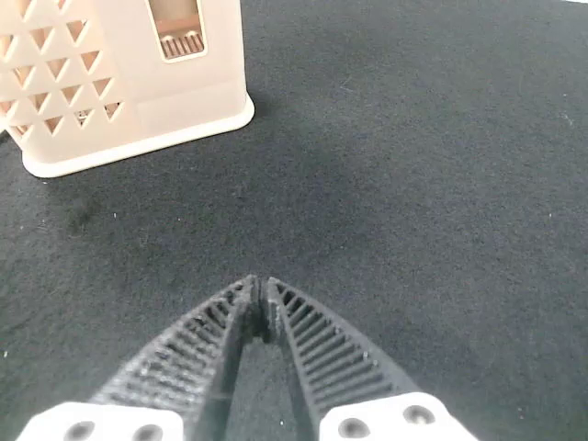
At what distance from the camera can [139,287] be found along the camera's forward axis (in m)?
0.223

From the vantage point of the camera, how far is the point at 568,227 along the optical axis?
0.805 feet

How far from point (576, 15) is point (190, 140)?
1.248 feet

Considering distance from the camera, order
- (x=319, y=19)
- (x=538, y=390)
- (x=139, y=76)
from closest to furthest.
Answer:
(x=538, y=390), (x=139, y=76), (x=319, y=19)

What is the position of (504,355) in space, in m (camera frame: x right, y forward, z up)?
(0.103, 0.201, -0.067)

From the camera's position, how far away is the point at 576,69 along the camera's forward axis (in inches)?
13.46

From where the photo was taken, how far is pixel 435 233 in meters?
0.242

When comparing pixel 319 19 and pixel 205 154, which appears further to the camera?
pixel 319 19

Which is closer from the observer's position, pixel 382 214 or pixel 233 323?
pixel 233 323

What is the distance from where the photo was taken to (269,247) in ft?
0.779

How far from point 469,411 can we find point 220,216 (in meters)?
0.162

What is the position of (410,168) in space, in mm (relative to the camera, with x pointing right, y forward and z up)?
(79, 273, 31)

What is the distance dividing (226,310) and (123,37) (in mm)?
194

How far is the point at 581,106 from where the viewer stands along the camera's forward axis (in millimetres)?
315

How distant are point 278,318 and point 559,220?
0.692 ft

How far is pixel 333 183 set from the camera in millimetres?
266

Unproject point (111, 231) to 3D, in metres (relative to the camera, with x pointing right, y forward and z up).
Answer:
(-0.103, 0.243, -0.009)

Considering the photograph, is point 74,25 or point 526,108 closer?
point 74,25

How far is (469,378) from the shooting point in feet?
0.639

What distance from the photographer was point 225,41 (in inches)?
10.58

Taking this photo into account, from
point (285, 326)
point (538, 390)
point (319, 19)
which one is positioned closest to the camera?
point (285, 326)

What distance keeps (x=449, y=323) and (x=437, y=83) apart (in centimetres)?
20.0
